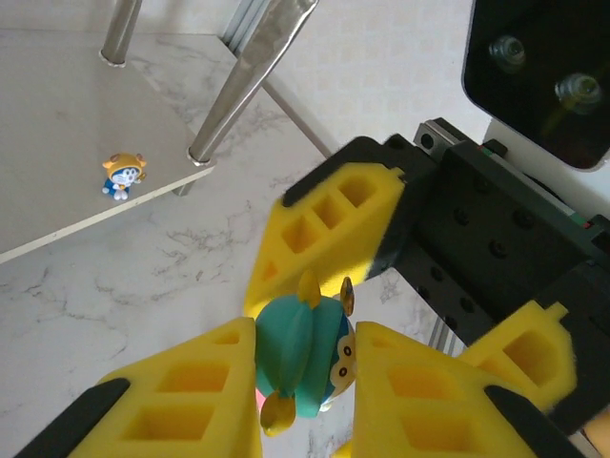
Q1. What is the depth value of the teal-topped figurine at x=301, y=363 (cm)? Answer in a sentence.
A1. Measured from the camera, the teal-topped figurine at x=301, y=363 is 7.7 centimetres away.

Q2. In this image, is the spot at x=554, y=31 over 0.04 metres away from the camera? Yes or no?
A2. Yes.

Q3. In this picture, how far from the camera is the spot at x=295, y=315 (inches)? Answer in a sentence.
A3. The estimated depth of the spot at x=295, y=315 from the camera is 3.2 inches.

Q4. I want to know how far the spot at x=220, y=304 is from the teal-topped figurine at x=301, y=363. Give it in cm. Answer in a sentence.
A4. The 3D distance between the spot at x=220, y=304 and the teal-topped figurine at x=301, y=363 comes to 36.7 centimetres.

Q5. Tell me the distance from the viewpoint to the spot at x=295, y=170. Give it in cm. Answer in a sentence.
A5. In this image, the depth of the spot at x=295, y=170 is roughly 67.3 centimetres.

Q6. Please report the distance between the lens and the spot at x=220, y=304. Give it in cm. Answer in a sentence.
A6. Measured from the camera, the spot at x=220, y=304 is 42.7 centimetres away.

